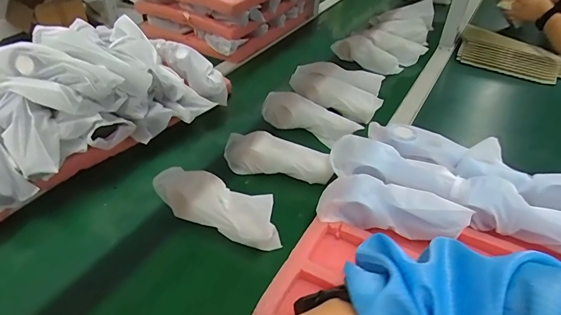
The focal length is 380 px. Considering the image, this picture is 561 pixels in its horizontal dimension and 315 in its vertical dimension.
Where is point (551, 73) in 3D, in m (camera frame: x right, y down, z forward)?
(0.720, -0.224, 0.998)

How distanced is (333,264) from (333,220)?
64 mm

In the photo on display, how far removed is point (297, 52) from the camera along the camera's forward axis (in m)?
1.17

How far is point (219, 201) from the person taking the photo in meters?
0.53

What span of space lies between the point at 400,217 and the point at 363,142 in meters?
0.14

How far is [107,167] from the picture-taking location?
0.64 m

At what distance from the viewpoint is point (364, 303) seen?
31.5 cm

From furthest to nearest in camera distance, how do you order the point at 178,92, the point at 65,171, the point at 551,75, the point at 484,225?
the point at 551,75 > the point at 178,92 > the point at 65,171 > the point at 484,225

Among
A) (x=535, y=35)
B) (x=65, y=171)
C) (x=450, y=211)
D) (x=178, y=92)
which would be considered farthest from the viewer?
(x=535, y=35)

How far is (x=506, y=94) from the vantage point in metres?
0.97

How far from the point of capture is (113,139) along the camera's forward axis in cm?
64.3

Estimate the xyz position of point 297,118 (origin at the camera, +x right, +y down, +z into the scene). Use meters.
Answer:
(0.032, -0.074, 0.711)

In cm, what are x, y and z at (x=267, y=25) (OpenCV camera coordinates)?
(-3.5, -35.4, 100.6)

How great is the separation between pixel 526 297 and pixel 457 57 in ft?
3.00

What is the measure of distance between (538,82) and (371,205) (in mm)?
765

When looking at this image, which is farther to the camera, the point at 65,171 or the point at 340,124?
the point at 340,124

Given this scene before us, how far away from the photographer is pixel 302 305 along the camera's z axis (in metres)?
0.40

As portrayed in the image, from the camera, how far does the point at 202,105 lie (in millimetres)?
730

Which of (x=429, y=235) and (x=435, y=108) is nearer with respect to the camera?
(x=429, y=235)

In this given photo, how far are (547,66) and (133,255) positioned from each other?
3.625 ft

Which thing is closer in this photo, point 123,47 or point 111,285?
point 111,285

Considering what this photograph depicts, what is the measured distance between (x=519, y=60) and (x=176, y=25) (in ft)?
2.99

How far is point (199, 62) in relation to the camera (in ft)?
2.59
